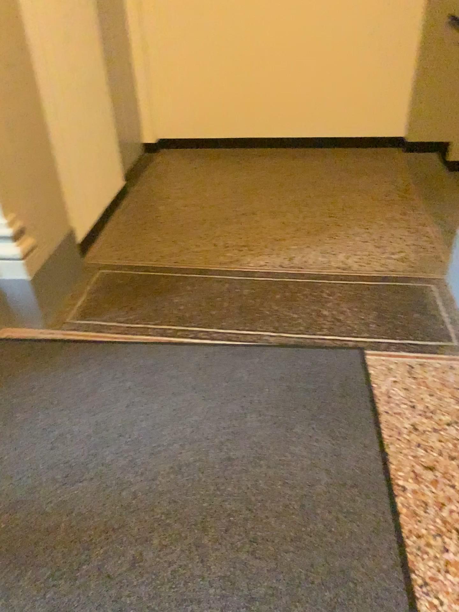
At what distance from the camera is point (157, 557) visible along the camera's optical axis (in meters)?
1.48

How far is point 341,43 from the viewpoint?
4.07m

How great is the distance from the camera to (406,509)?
1584mm

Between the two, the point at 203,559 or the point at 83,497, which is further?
the point at 83,497

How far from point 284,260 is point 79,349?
4.11 feet

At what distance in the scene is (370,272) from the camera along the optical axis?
278cm

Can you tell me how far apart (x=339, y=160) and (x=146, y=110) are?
5.74 ft

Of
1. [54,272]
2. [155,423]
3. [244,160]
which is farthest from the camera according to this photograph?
[244,160]

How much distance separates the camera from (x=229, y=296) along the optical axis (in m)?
2.63

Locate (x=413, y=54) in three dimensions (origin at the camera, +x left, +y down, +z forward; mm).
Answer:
(-1454, -1920, 3996)

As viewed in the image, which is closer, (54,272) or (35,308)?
(35,308)

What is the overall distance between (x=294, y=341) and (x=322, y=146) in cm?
278

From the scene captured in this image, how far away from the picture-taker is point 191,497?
1641 millimetres

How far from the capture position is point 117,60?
13.1 feet

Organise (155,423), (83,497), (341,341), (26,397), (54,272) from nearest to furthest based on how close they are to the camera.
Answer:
(83,497) → (155,423) → (26,397) → (341,341) → (54,272)

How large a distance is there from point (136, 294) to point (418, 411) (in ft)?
4.90

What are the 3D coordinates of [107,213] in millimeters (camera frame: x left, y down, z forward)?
(848, -607, 3566)

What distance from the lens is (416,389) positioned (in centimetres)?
201

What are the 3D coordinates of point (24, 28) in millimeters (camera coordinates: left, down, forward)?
(953, -1261, 2369)

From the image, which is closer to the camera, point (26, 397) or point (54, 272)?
point (26, 397)

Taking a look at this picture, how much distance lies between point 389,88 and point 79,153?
2.65m

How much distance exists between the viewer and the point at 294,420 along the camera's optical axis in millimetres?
1897

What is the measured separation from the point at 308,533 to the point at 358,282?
4.91 ft
